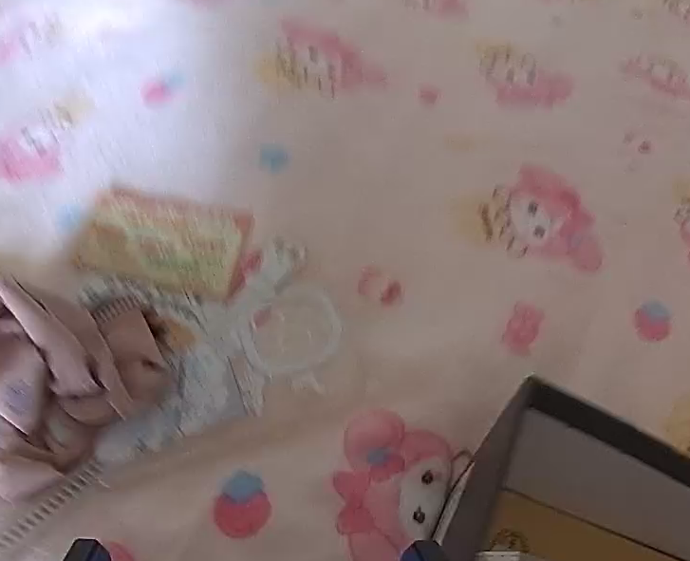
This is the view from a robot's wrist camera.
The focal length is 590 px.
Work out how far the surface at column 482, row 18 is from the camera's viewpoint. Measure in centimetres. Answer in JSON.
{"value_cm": 51}
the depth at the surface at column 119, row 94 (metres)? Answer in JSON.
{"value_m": 0.39}
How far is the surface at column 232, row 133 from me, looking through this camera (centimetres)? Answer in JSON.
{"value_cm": 36}
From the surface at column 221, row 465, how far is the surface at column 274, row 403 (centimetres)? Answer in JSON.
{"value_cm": 4}
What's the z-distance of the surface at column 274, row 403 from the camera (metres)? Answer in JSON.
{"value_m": 0.27}
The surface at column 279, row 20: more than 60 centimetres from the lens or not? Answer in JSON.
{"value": false}
